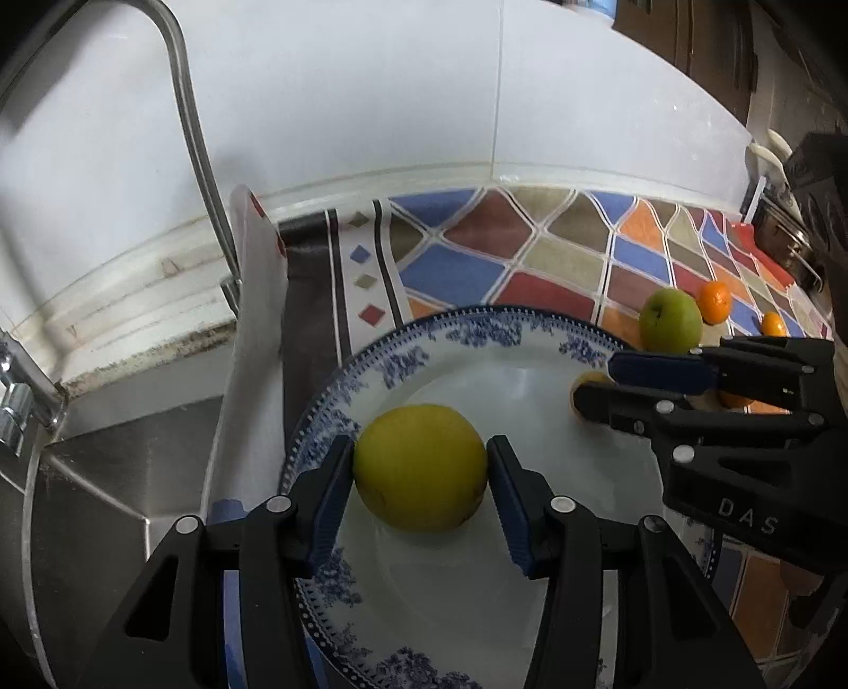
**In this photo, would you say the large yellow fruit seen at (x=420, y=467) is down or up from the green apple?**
down

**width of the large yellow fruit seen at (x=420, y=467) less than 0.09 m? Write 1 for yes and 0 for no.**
1

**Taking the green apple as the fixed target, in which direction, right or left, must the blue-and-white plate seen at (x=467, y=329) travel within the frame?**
right

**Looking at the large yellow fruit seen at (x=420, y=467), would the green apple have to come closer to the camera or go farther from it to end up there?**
closer

